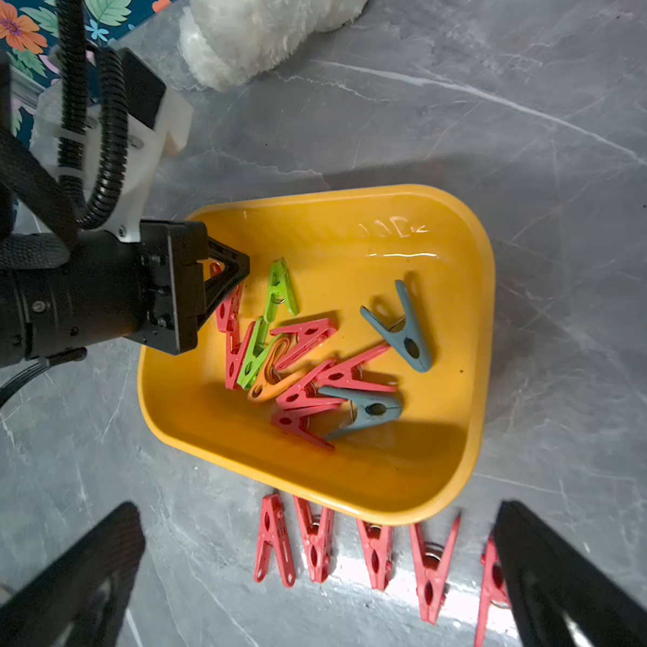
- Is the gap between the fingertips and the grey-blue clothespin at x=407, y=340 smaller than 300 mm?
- yes
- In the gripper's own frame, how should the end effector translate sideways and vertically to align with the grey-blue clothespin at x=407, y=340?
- 64 mm right; 30 mm down
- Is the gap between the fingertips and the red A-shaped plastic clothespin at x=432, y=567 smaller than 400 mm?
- yes
